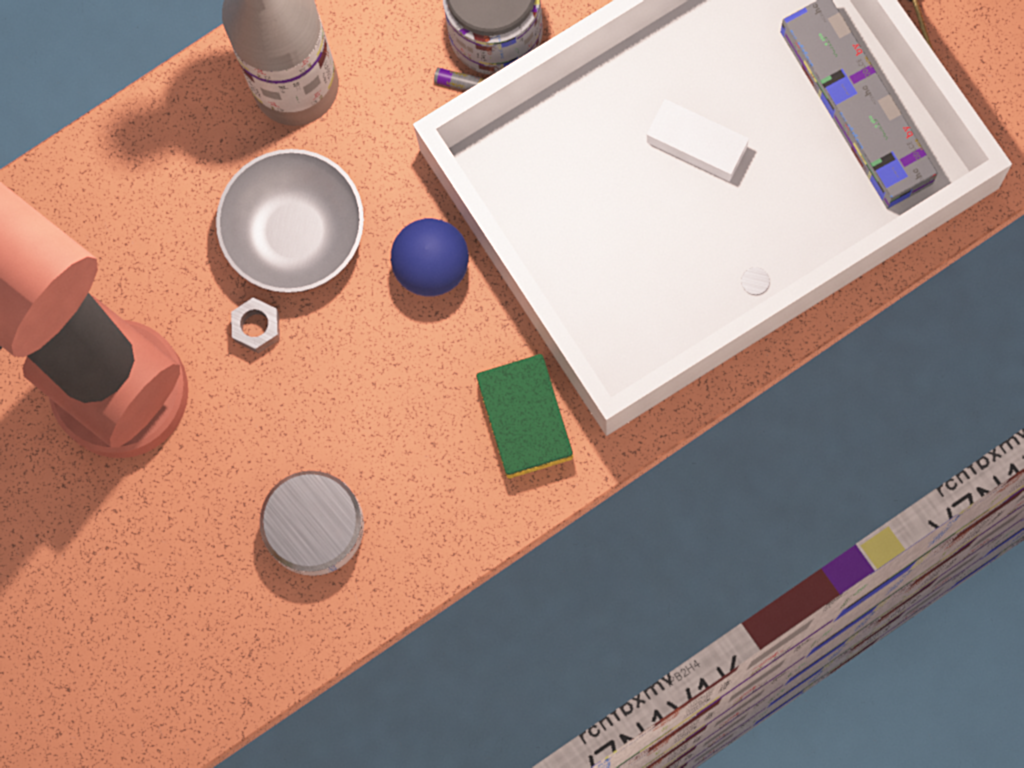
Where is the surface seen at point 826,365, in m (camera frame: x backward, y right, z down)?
(-3.036, 0.365, -0.021)

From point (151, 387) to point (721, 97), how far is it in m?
0.556

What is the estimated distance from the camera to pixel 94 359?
199.5 cm

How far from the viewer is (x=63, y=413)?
86.70 inches

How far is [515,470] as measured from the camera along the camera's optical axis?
2189 mm

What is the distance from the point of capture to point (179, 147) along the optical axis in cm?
228.1

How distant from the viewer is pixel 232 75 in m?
2.293

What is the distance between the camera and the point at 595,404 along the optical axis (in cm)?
215.2

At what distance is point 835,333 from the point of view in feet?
7.308

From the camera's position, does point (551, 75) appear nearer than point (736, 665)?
No

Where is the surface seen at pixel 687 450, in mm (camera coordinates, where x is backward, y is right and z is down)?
(-3022, 203, 77)

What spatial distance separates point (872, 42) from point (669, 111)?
192 mm

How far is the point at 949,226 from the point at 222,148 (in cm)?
63.2

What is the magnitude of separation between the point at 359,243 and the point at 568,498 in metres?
0.286

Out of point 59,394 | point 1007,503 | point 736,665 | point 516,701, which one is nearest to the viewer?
point 736,665

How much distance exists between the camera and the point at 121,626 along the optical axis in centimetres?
220.0

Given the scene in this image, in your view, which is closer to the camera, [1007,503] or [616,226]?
[1007,503]
